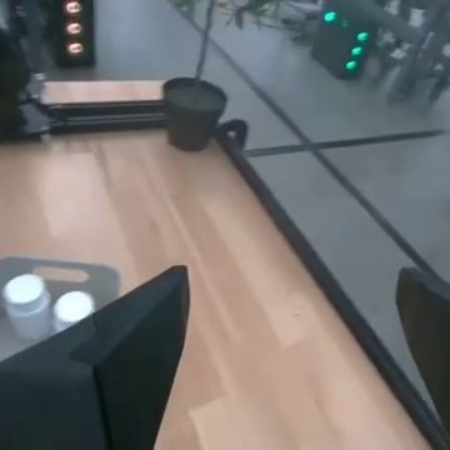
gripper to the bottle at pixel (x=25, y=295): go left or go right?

left

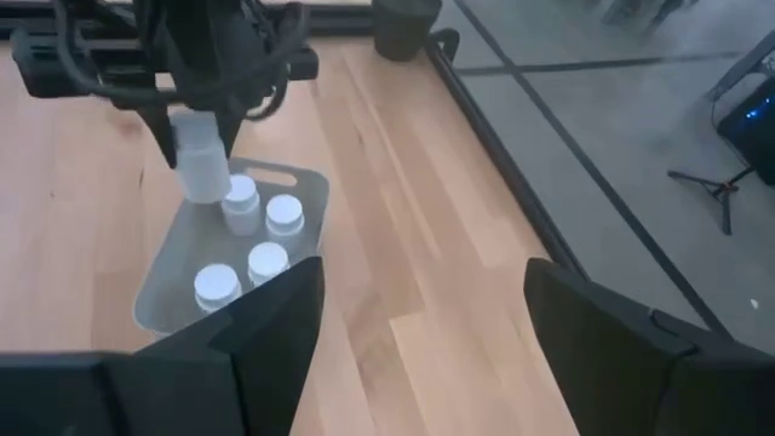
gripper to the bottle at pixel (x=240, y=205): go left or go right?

left

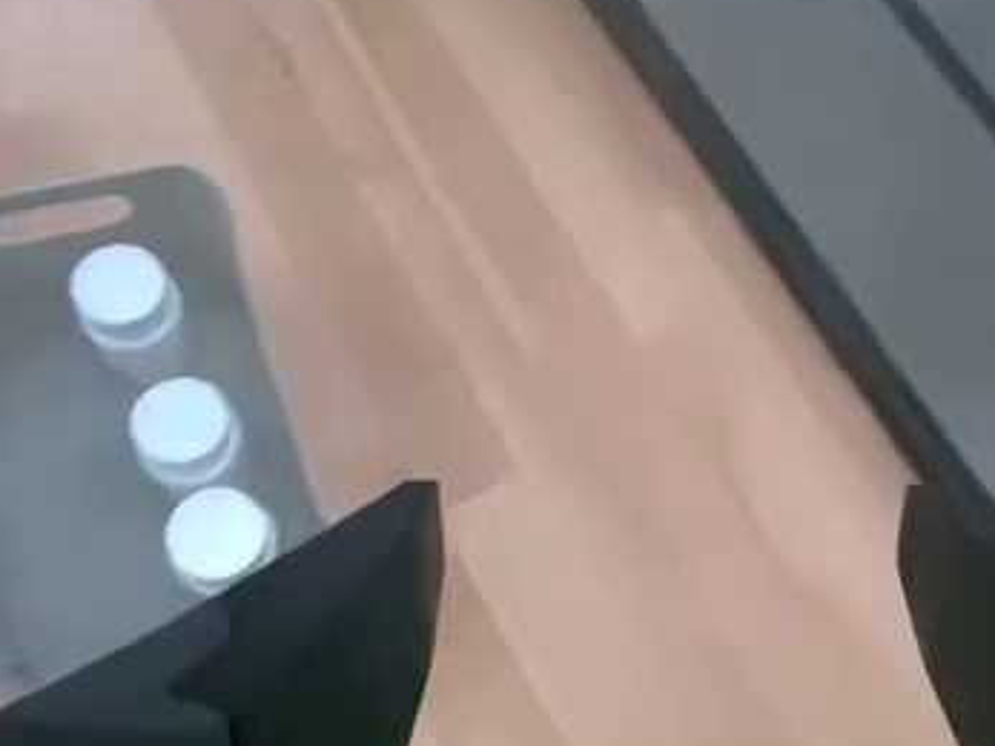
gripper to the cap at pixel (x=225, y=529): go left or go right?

left

